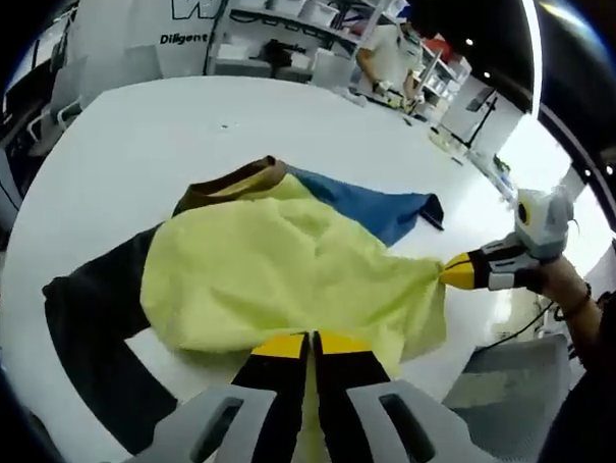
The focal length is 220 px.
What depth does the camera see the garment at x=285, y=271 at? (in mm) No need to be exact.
219 mm
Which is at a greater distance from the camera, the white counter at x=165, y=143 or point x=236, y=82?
Point x=236, y=82
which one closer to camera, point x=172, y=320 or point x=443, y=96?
Point x=172, y=320
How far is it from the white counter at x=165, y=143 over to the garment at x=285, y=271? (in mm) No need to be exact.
328 mm
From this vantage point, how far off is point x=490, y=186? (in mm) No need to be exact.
1140 mm
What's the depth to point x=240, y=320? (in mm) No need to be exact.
170 mm
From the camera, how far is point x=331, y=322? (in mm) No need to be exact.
199 mm
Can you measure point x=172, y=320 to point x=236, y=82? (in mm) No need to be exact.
884 mm
